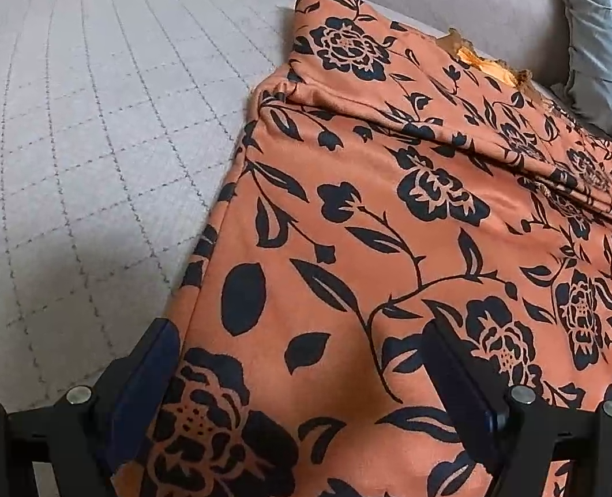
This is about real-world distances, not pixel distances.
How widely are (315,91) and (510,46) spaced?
47.5 centimetres

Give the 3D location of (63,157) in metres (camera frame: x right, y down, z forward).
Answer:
(-0.131, -0.047, 0.156)

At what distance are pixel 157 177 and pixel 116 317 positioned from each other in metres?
0.075

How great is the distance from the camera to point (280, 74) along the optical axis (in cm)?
21.3

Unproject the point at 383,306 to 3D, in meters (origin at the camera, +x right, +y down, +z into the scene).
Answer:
(0.034, 0.025, 0.152)

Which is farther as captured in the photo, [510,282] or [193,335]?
[510,282]

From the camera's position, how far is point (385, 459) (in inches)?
4.66

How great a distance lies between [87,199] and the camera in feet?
0.489

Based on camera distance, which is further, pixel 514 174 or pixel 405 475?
pixel 514 174

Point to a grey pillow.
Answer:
[605,33]

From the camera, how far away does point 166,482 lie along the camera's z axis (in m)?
0.094

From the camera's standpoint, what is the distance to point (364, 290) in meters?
0.154

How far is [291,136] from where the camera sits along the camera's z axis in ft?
0.616

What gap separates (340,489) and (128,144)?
19.2cm

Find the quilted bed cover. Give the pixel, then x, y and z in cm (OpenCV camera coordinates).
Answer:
[11,177], at (-15.7, -3.5, 14.0)

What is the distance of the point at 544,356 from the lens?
0.161m

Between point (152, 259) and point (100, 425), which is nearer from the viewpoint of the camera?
point (100, 425)

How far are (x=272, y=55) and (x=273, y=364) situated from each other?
0.232m

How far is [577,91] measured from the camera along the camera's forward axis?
0.401 m
